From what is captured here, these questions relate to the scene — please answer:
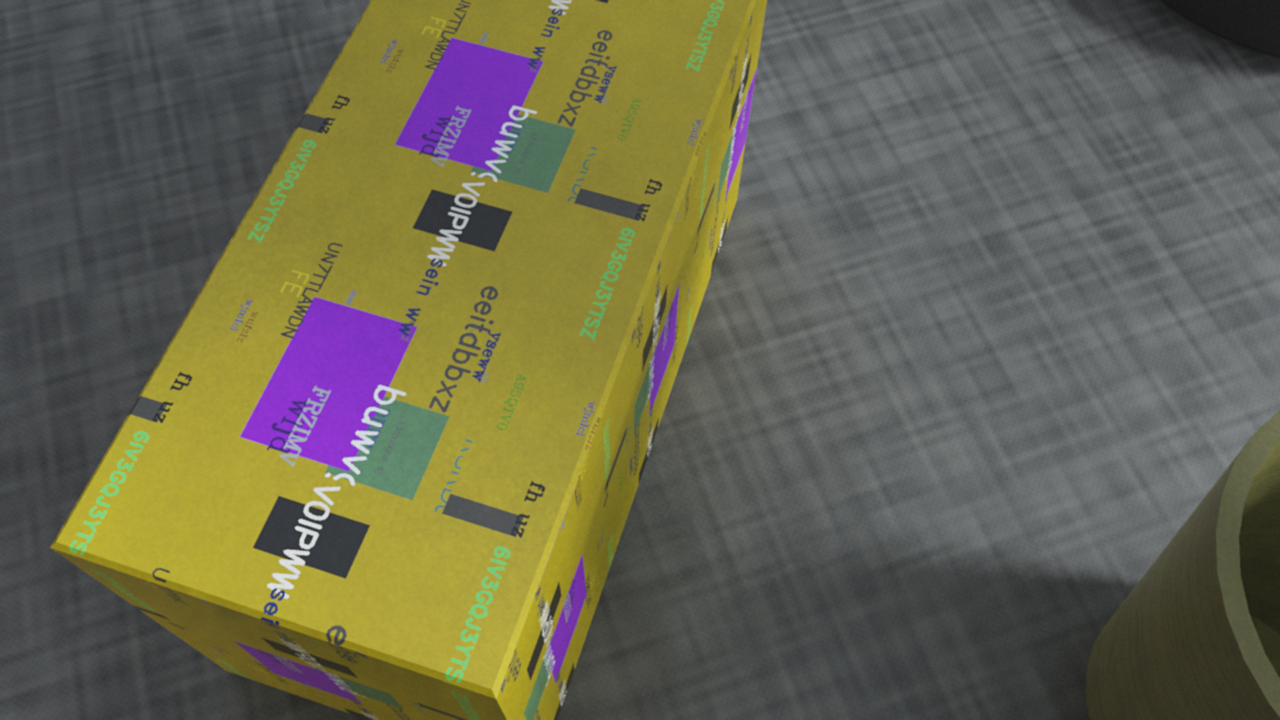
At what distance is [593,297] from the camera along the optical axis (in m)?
0.166

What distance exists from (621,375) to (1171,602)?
88mm

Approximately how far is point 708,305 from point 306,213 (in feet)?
0.345

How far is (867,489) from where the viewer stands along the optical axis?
23.3 cm

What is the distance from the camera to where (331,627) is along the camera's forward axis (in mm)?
143

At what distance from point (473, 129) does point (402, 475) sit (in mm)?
59

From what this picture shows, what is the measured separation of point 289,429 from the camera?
156 mm

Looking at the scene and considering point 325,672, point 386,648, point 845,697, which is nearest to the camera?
point 386,648

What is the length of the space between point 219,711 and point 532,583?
3.90 inches

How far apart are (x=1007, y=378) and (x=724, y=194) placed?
7.4cm

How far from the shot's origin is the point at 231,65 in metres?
0.283

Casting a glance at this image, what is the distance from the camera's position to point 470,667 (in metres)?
0.141

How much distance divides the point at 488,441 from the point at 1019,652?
0.122 m

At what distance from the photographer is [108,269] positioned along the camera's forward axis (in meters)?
0.255

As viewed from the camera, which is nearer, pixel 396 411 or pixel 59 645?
pixel 396 411

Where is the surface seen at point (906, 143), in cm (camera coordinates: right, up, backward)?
(6.5, 5.2, -27.5)

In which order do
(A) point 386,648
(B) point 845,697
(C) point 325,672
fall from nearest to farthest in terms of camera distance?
(A) point 386,648 < (C) point 325,672 < (B) point 845,697

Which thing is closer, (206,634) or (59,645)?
(206,634)

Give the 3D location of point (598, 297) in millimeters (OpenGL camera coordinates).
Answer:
(-6, 9, -166)

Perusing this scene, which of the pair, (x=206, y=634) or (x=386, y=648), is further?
(x=206, y=634)

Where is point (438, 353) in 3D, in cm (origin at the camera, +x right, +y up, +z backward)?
(-2.9, 0.1, -16.1)

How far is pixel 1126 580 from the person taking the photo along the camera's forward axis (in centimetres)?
22.5

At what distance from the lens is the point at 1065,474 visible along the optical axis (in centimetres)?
23.6
